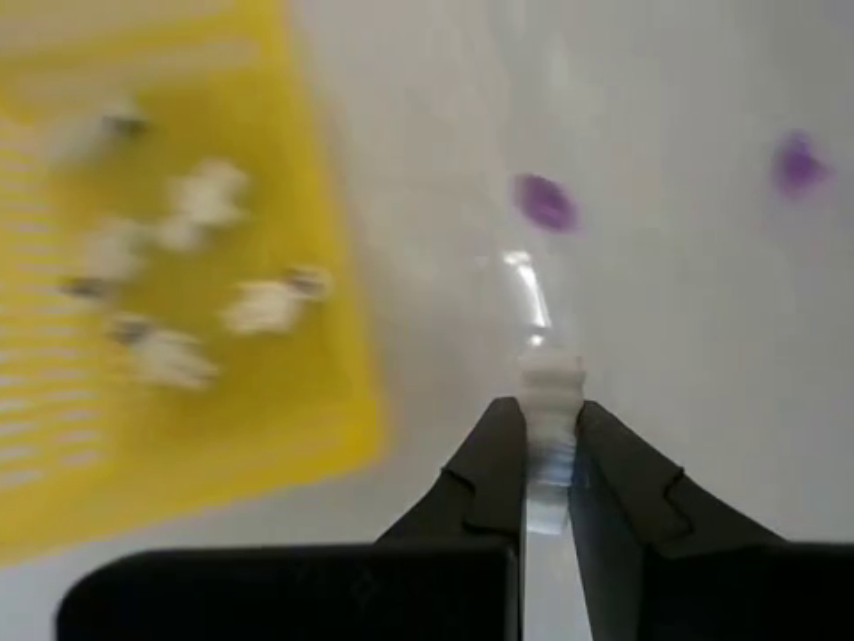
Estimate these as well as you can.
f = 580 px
Query: Suppose I rotate this shot 90° counterclockwise to make it portrait. Will the small white trinket at [265, 312] sit lower or higher in the frame than the small purple trinket at [547, 205]?
a. higher b. lower
Result: b. lower
Query: Swinging the camera right or left: which one points it more at the small white trinket at [265, 312]?
a. right b. left
Result: b. left
